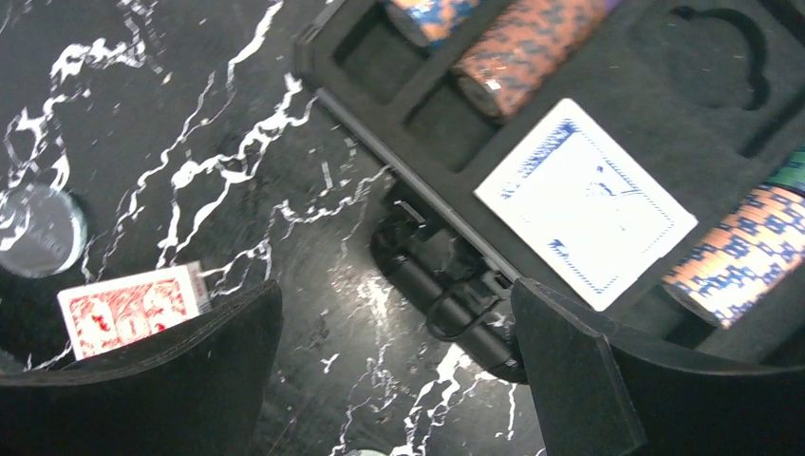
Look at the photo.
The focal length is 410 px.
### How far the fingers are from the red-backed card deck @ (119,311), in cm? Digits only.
21.8

